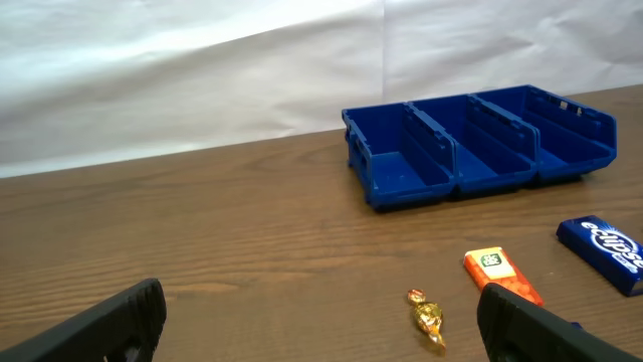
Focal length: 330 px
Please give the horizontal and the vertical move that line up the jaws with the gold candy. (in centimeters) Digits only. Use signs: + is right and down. [8.3, 13.7]
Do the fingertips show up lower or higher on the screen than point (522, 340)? higher
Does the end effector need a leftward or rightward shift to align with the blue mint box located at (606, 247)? right
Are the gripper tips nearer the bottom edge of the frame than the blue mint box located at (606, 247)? yes
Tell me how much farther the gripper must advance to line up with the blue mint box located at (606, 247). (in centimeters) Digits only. 17.4
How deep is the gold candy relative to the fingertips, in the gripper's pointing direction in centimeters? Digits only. 12.2
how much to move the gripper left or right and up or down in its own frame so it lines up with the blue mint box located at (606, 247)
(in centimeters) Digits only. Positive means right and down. [24.6, 10.5]
